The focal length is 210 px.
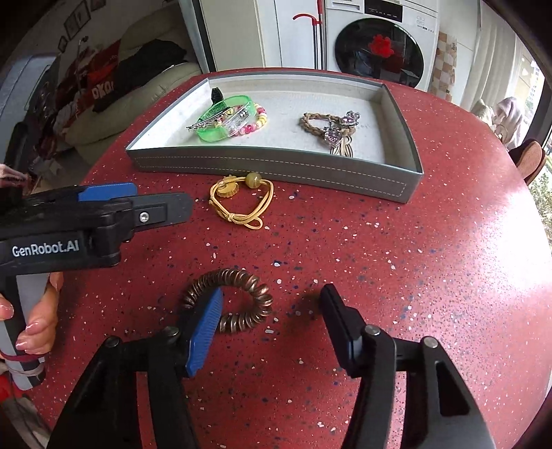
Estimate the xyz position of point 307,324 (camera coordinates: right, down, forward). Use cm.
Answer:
(2.3, 5.3, 11.9)

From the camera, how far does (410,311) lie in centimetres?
11.2

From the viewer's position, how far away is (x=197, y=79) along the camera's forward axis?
0.401 metres

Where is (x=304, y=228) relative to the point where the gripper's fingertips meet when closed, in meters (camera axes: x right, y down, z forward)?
(0.024, -0.042, 0.023)

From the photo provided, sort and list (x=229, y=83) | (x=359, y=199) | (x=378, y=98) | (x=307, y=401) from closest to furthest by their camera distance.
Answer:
1. (x=307, y=401)
2. (x=359, y=199)
3. (x=378, y=98)
4. (x=229, y=83)

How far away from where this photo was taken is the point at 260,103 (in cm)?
25.6

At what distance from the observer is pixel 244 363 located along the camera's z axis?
0.110 metres

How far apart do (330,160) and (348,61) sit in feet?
3.803

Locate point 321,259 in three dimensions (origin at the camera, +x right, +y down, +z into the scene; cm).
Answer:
(3.4, 1.6, 13.9)

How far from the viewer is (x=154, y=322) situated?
0.127m

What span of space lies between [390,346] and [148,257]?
0.573 ft

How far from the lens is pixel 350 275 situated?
0.131m

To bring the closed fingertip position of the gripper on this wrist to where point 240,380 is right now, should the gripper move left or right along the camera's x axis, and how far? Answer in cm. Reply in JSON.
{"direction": "left", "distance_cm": 1.9}

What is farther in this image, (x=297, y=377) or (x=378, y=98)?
(x=378, y=98)

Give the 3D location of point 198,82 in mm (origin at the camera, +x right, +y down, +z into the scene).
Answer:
(-172, -367, 388)

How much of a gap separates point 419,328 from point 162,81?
1099 millimetres

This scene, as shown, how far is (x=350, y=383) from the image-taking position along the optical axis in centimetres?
9.6

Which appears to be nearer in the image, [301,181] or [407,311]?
[407,311]

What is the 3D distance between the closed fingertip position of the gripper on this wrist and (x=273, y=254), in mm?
28

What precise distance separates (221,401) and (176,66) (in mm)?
1282

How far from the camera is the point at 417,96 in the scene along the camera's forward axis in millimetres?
272

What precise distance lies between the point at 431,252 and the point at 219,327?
0.163m

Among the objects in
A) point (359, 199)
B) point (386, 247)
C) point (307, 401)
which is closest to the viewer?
point (307, 401)

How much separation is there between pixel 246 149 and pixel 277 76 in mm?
215

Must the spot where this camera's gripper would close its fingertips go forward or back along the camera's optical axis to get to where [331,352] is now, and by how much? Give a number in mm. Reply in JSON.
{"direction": "back", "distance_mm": 21}

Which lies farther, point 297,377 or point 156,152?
point 156,152

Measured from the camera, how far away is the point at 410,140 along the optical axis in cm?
14.7
